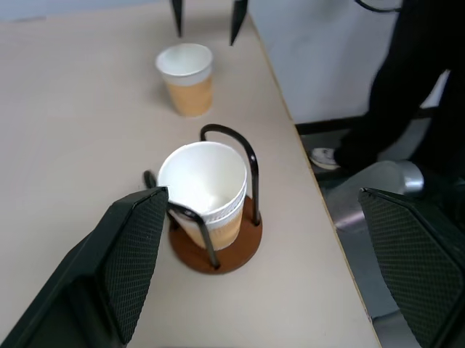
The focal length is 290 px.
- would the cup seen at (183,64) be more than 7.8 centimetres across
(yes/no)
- no
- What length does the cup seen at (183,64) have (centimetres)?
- 9.3 centimetres
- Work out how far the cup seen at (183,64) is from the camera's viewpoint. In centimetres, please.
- 37.7 centimetres
